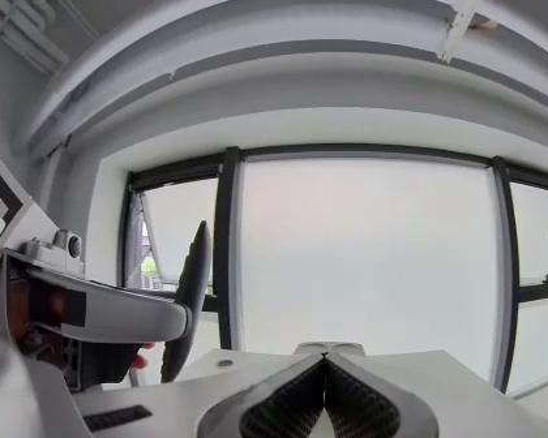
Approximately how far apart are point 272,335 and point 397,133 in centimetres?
127.6

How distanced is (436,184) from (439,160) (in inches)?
6.24

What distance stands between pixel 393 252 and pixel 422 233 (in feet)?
0.655

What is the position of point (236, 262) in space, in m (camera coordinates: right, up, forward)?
(-0.209, -0.234, 1.086)

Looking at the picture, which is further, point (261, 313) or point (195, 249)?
point (261, 313)

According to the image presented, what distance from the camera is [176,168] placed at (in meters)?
1.347

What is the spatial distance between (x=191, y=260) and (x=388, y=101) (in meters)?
1.002

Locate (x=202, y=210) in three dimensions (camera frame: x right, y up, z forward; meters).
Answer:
(-0.454, 0.061, 1.292)

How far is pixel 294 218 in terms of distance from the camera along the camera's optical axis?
1.080 metres

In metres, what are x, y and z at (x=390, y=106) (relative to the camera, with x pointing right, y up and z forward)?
(0.480, 0.529, 0.742)

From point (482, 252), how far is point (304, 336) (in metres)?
1.151

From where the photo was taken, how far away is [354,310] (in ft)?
2.847

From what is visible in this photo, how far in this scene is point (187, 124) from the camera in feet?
3.337

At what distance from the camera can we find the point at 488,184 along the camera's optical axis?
79.2 cm

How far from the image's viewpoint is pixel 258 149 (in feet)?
3.931

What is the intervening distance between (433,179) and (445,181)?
0.262ft

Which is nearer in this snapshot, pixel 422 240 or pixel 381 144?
pixel 422 240

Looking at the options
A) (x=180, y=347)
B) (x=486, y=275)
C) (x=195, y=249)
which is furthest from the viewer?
(x=486, y=275)

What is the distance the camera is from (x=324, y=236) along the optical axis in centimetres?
100.9

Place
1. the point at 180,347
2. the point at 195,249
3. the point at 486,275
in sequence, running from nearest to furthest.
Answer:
the point at 180,347 → the point at 195,249 → the point at 486,275

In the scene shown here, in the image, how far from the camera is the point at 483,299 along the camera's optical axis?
2.123 feet

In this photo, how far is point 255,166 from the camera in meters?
1.230

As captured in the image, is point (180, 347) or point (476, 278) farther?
point (476, 278)
